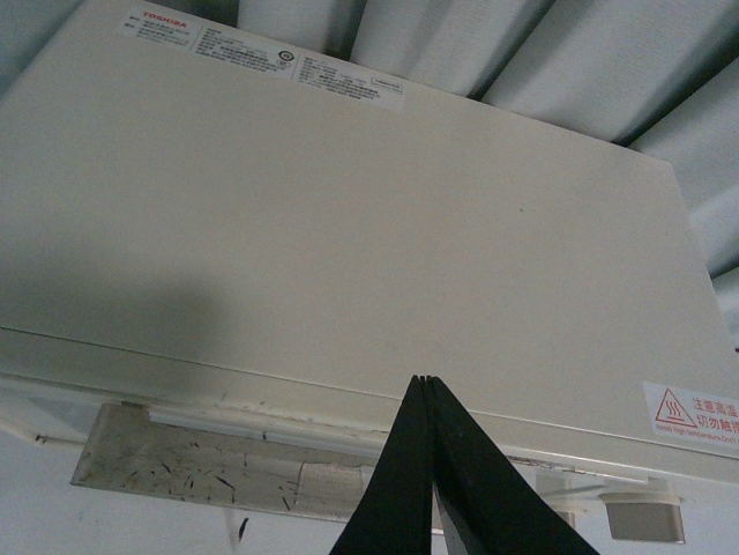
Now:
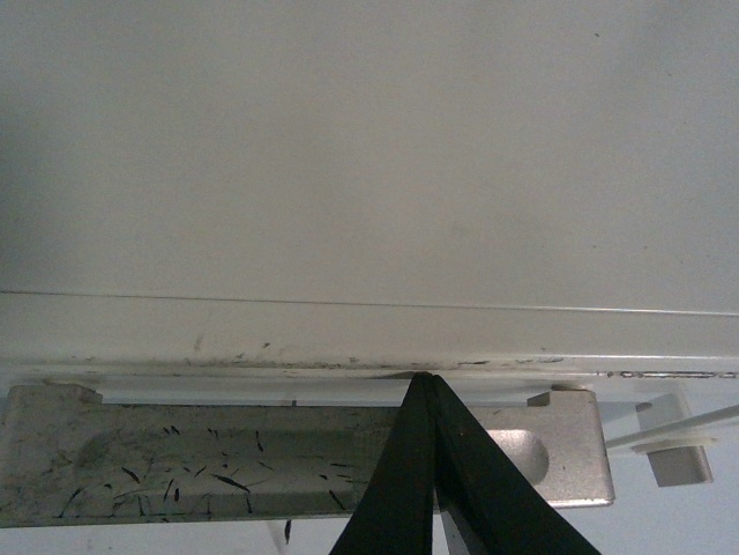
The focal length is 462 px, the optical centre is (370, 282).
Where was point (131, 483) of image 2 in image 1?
[165, 473]
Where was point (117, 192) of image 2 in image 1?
[188, 299]
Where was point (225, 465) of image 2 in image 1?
[223, 471]
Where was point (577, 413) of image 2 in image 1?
hidden
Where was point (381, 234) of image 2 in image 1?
[337, 346]
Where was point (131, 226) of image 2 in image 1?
[193, 321]
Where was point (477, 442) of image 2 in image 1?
on the gripper
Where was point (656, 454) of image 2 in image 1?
hidden
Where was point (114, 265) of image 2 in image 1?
[181, 344]
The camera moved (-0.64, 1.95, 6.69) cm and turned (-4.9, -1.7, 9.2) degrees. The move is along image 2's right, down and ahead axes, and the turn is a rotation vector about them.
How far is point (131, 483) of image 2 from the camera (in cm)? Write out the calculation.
Match in image 1: (165, 473)
Lens distortion: small
With the camera's turn undone = (165, 473) rotated by (4.9, 1.7, -9.2) degrees = (216, 454)
Parallax in x = 216 - 131 = 85 px
Pixels from centre = 216 - 370 = -154 px
Depth = (focal length * move right - pixels from centre * move ahead) / parallax = (462 * (-0.64) - (-154) * 6.69) / 85 = (-295.68 - (-1030.26)) / 85 = 734.58 / 85 = 8.6 cm
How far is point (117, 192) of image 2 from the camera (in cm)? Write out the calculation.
Match in image 1: (188, 299)
Lens distortion: small
With the camera's turn undone = (188, 299) rotated by (4.9, 1.7, -9.2) degrees = (206, 287)
Parallax in y = 287 - 192 = 95 px
Pixels from centre = 287 - 282 = 5 px
Depth = (focal length * move down - pixels from centre * move ahead) / parallax = (462 * 1.95 - 5 * 6.69) / 95 = (900.9 - 33.45) / 95 = 867.45 / 95 = 9.1 cm
